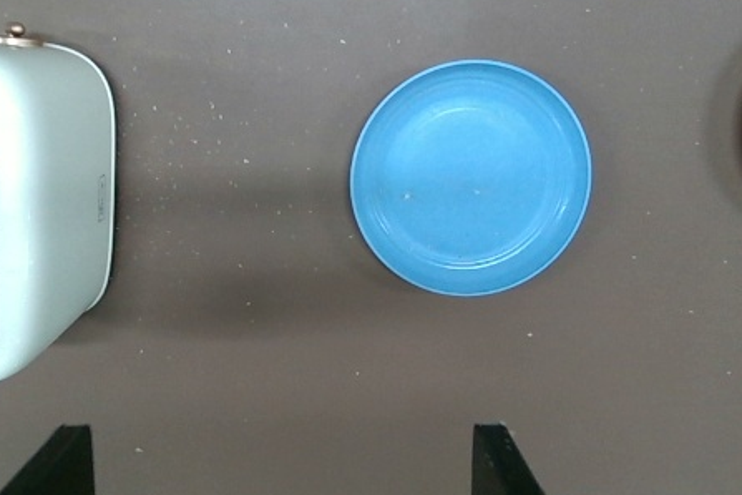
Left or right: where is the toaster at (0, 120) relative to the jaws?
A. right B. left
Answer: B.
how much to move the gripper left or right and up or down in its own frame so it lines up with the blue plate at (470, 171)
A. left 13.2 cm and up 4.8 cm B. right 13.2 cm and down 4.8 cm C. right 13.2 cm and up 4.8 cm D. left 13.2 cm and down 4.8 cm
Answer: C.
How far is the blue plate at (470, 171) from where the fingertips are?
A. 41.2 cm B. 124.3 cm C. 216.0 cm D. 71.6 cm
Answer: A.
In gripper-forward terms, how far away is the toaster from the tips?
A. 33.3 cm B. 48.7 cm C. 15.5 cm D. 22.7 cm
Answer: D.
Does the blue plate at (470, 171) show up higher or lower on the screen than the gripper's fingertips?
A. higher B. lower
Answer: A.
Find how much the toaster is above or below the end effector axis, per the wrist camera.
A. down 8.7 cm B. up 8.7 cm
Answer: B.
